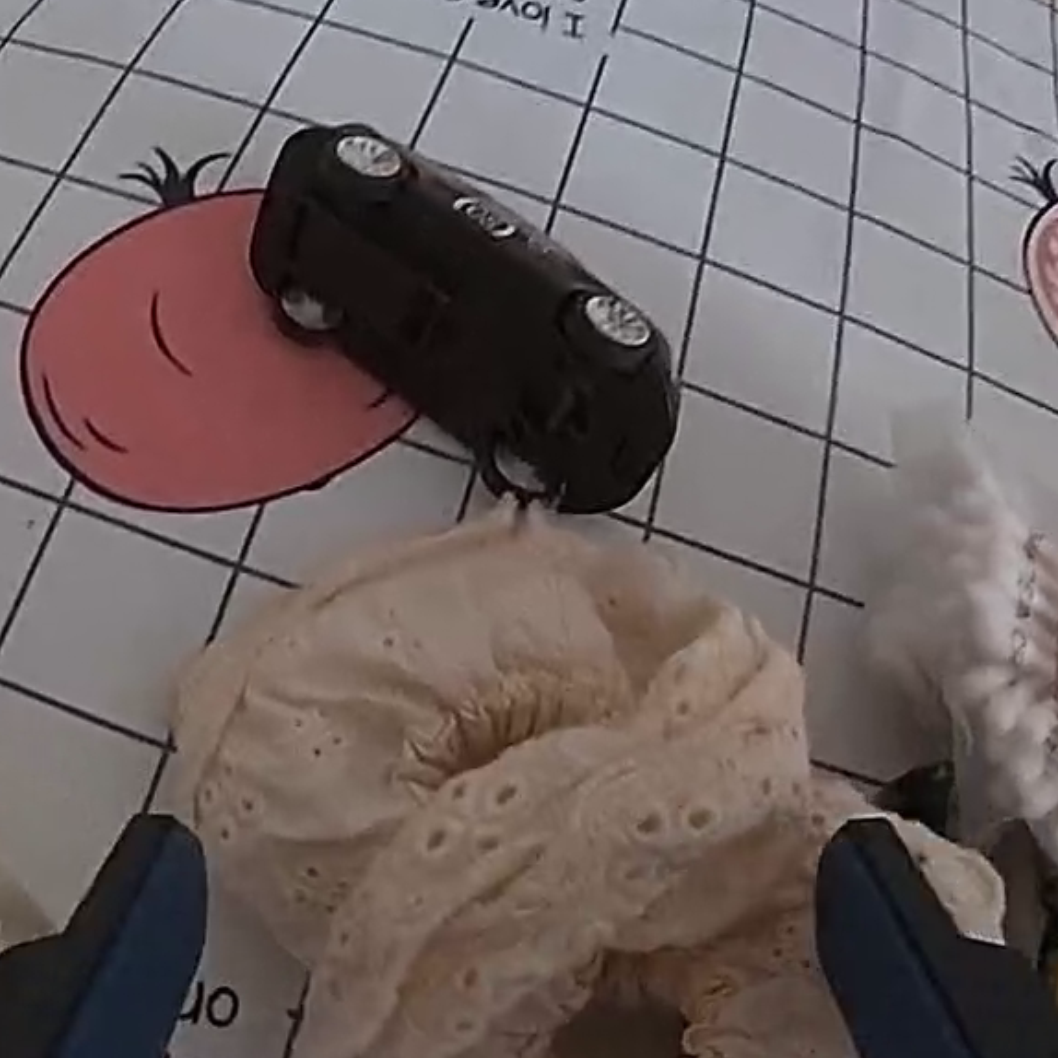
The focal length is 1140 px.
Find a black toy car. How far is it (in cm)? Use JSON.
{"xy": [469, 312], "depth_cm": 15.8}
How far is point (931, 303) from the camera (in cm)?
21.3
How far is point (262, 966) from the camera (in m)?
0.14
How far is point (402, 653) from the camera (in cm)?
13.5
